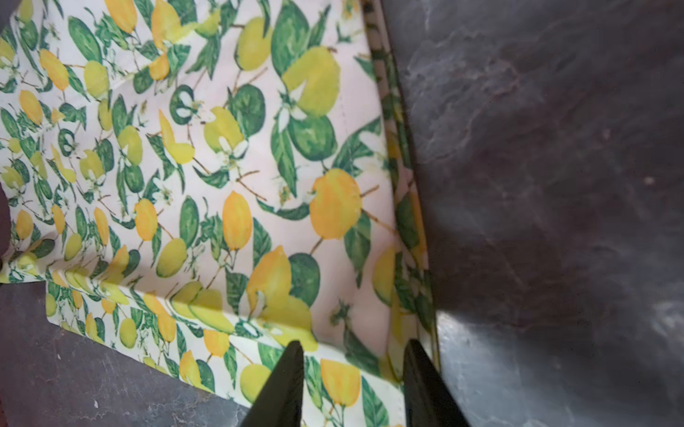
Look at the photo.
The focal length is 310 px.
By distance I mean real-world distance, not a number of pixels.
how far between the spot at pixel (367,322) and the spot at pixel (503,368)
4.7 cm
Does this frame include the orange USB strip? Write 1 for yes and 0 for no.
0
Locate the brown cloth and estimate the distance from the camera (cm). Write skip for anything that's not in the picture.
skip
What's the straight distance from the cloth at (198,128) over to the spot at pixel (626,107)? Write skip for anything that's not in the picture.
15.4 cm
